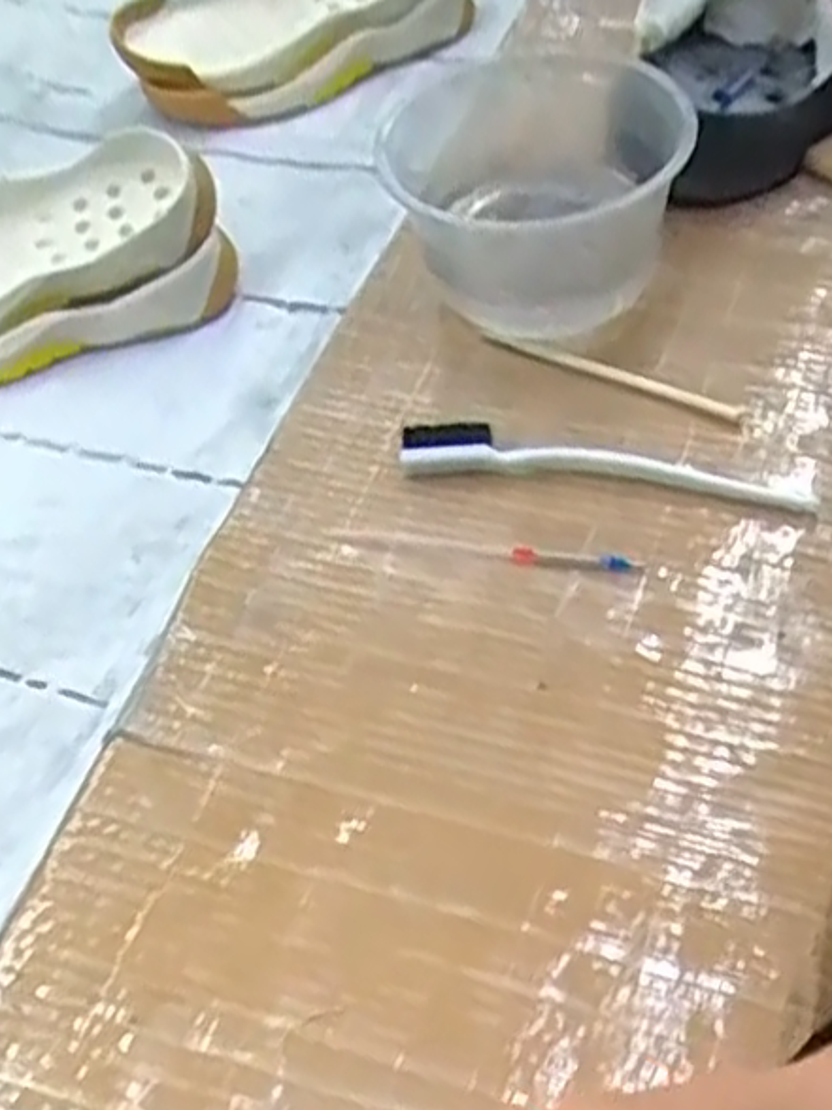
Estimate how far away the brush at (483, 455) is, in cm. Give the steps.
Edges: (400, 452), (812, 495)
Actual span parallel to the image plane ≈ 16.9 cm
Span in the image = √((812 − 400)² + (495 − 452)²) = 414 px
Focal length ≈ 1230 px
Distance from the camera = focal length × actual span ÷ span in the image = 1230 × 16.9 ÷ 414 = 50.2 cm
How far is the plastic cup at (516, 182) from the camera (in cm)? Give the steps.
Edges: (375, 146), (695, 146)
Actual span parallel to the image plane ≈ 14.8 cm
Span in the image = 695 − 375 = 320 px
Distance from the camera = focal length × actual span ÷ span in the image = 1230 × 14.8 ÷ 320 = 56.9 cm
